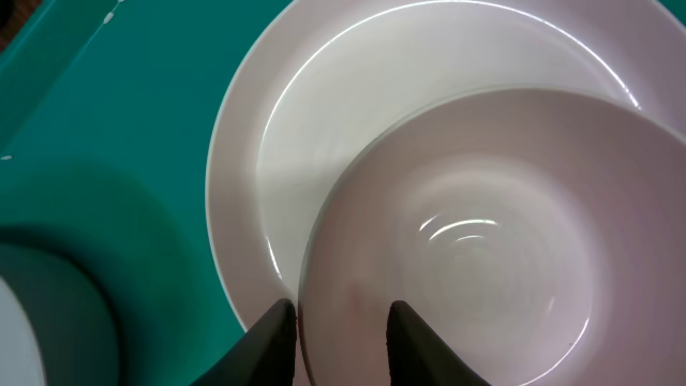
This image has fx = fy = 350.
Where does the bowl at pixel 504,213 sit laterally compared with the fingertips, in centimeters? Use a full sentence.
The side-to-side move that centers the gripper on the bowl at pixel 504,213 is 6.1 cm to the right.
In the wrist cam view, is the bowl at pixel 504,213 up or down from where the gripper points, and by how much, in centimeters? Use a full sentence.
In the tool frame, the up-or-down offset from the tool line to the bowl at pixel 504,213 is 0.9 cm up.
depth of the bowl at pixel 504,213
(in centimeters) Use a full sentence.
Looking through the camera, the bowl at pixel 504,213 is about 13.0 cm away.
